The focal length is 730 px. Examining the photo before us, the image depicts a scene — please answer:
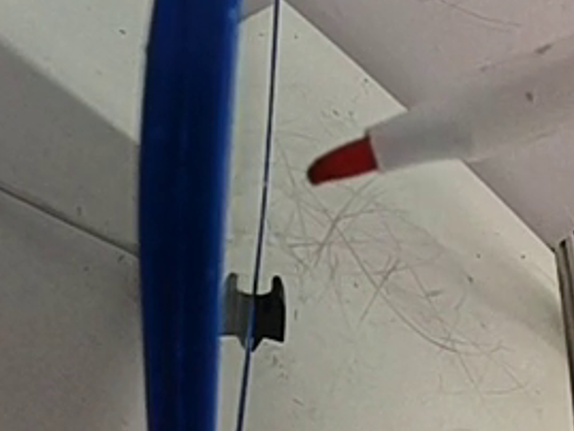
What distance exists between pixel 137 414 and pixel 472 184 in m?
0.540

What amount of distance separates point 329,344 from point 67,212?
0.159 m

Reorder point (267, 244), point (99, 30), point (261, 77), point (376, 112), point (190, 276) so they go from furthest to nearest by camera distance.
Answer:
point (376, 112)
point (261, 77)
point (99, 30)
point (267, 244)
point (190, 276)

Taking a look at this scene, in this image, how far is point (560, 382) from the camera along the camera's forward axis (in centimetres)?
56.5

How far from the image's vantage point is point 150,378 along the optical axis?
5.7 cm

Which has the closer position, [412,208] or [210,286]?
[210,286]

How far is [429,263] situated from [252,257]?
0.192 m

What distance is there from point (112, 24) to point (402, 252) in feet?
0.854

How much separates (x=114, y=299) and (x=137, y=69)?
0.196 meters

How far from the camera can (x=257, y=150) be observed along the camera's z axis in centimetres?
48.2

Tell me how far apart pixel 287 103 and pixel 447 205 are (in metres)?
0.185

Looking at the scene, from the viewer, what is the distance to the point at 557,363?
58.4 cm

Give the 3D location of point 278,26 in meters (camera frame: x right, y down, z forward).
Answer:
(-0.006, -0.179, 0.676)

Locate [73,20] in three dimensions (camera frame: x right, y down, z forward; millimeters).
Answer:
(-136, -125, 441)

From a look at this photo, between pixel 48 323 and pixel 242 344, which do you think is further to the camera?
pixel 242 344

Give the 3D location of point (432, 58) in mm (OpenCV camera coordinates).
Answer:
(160, -167, 768)

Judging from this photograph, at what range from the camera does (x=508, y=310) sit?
59.0 centimetres

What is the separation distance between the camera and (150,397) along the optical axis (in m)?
0.059

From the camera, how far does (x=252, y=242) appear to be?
0.408 metres

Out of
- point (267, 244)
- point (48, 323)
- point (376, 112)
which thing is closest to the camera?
point (48, 323)

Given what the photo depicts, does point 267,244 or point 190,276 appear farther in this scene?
point 267,244

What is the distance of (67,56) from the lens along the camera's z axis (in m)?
0.408

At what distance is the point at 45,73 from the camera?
38.4 cm
